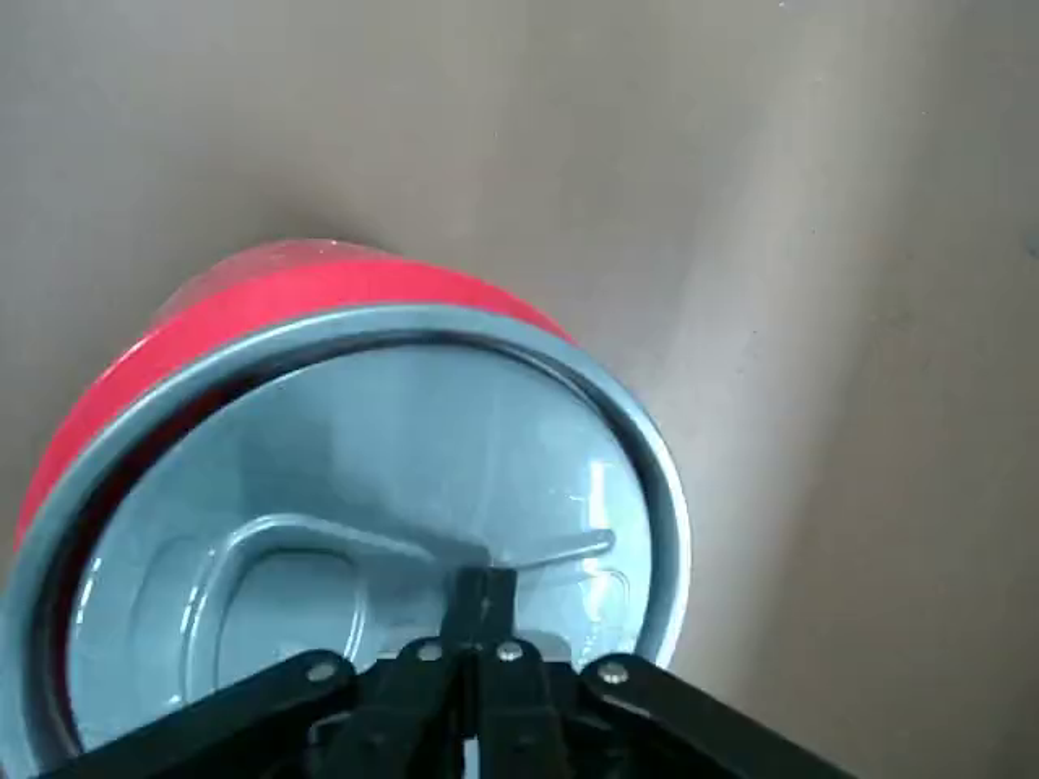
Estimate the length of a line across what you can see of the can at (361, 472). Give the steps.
Physical size ≈ 13.7 cm
Endpoints: (19, 532), (651, 422)
Apparent size = √((651 − 19)² + (532 − 422)²) = 642 px
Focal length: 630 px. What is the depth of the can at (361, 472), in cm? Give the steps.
Depth = focal length × physical size ÷ apparent size = 630 × 13.7 ÷ 642 = 13.4 cm
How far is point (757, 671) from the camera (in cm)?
52.5
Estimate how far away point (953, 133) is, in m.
0.463
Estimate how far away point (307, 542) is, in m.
0.144
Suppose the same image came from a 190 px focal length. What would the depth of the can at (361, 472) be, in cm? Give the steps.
Depth = focal length × physical size ÷ apparent size = 190 × 13.7 ÷ 642 = 4.1 cm
